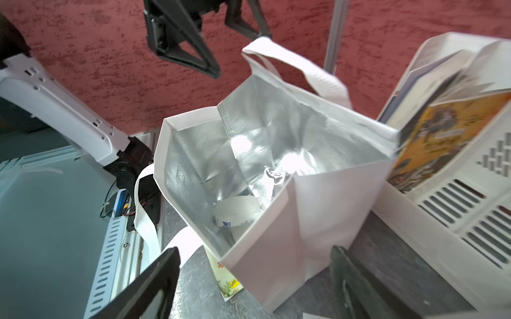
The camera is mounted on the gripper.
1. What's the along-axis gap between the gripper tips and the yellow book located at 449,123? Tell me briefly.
Approximately 235 mm.
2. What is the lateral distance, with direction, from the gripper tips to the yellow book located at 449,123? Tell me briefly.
Roughly 333 mm to the right.
